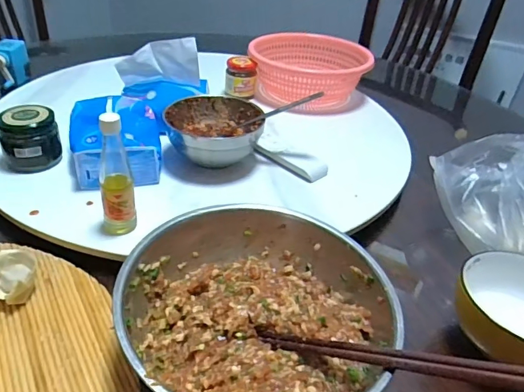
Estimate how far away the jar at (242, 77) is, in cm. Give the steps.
Opposite edges: (240, 55), (240, 98)
Physical span: about 7.7 cm
Span in the image = 98 - 55 = 43 px
Focal length: about 440 px
Depth = focal length * physical span / span in the image = 440 * 7.7 / 43 = 78.8 cm
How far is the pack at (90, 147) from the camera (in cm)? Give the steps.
Opposite edges: (97, 97), (97, 189)
Physical span: about 12.5 cm
Span in the image = 189 - 97 = 92 px
Depth = focal length * physical span / span in the image = 440 * 12.5 / 92 = 59.8 cm
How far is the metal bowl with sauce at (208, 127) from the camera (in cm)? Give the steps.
Opposite edges: (164, 121), (265, 121)
Physical span: about 14.4 cm
Span in the image = 265 - 164 = 101 px
Depth = focal length * physical span / span in the image = 440 * 14.4 / 101 = 62.7 cm
